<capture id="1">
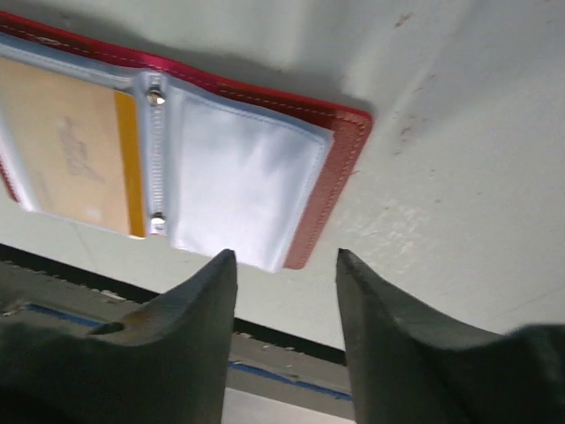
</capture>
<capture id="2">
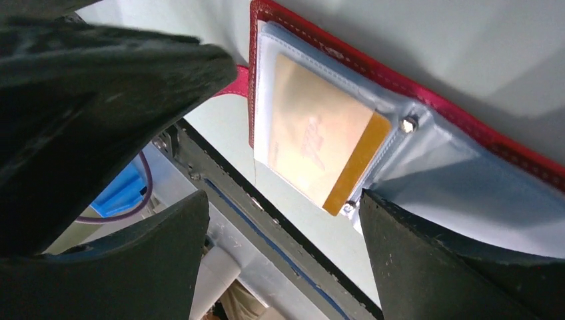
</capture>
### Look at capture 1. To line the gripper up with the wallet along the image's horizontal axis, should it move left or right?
left

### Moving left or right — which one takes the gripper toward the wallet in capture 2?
right

